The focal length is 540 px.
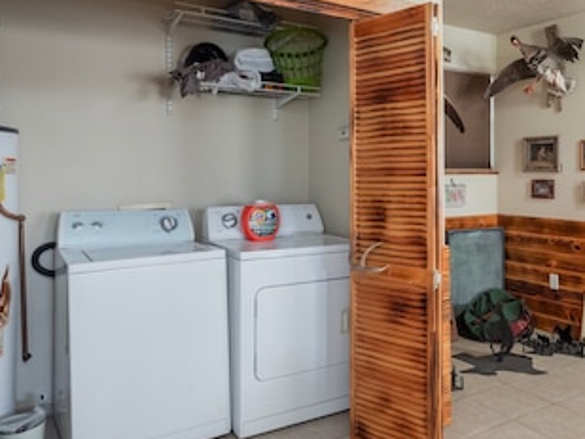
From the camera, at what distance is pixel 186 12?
2.81 m

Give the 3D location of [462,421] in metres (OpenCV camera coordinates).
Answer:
(0.89, 1.02, 2.81)

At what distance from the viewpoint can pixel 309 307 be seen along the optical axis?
2.80 meters

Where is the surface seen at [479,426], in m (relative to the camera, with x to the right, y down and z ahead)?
(0.96, 1.03, 2.74)

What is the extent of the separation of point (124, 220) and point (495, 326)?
2611 mm

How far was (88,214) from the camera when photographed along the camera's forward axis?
9.49 ft

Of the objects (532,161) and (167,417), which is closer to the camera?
(167,417)

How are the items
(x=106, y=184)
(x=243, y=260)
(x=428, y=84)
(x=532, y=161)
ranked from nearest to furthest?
(x=428, y=84)
(x=243, y=260)
(x=106, y=184)
(x=532, y=161)

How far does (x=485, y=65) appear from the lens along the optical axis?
4.46 metres

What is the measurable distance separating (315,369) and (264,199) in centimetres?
116

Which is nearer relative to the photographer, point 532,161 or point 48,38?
point 48,38

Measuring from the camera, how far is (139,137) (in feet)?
10.4

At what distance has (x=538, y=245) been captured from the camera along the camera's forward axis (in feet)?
13.8

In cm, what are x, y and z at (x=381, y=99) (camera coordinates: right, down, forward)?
(41, -54, 234)

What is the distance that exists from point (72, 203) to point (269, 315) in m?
1.24

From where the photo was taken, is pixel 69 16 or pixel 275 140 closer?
pixel 69 16

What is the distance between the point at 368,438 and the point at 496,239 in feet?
8.04

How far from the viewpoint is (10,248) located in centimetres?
276

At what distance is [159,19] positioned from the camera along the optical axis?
10.2ft

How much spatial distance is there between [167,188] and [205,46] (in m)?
0.86

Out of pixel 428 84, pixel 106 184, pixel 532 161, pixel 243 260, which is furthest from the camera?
pixel 532 161

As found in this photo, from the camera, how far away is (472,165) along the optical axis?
438 centimetres

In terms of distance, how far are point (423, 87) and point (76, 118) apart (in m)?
1.90
